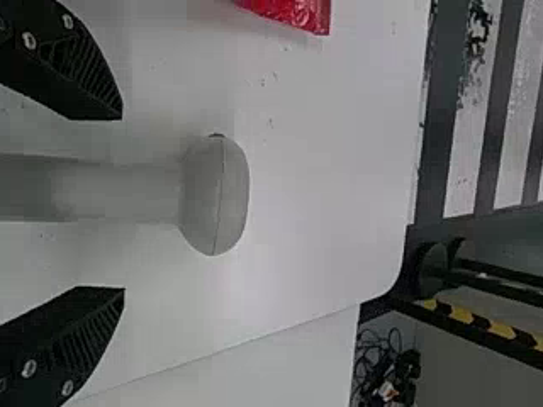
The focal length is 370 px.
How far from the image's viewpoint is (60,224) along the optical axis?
0.668 feet

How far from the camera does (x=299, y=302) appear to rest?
0.341 metres

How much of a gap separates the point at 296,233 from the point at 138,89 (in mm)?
175

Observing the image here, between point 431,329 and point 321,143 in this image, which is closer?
point 321,143

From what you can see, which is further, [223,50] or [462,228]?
[462,228]

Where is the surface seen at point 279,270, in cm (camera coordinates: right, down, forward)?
(0.6, 5.8, 31.8)

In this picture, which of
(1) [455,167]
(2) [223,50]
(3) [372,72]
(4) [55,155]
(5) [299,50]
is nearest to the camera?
(4) [55,155]

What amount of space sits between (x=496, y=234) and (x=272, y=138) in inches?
117.31

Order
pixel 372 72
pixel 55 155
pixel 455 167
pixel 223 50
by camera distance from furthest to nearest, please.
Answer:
pixel 455 167
pixel 372 72
pixel 223 50
pixel 55 155

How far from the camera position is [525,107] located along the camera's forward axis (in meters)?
2.743

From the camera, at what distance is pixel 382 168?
1.282 feet

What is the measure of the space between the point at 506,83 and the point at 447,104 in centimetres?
79.0

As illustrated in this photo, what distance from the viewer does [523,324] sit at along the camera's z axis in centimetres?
189.7

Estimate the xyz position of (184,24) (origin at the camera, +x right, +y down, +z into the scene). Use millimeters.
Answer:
(-55, -113, 229)

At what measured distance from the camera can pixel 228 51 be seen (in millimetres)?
253

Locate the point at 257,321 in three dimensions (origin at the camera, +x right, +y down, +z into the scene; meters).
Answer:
(-0.013, 0.100, 0.311)

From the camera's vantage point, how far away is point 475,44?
2111mm

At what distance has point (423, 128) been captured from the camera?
6.190 ft

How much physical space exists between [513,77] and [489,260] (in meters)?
1.284

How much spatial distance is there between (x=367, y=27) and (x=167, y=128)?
222 mm

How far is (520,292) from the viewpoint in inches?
69.78

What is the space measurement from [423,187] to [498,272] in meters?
0.756

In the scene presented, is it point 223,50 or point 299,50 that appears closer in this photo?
point 223,50
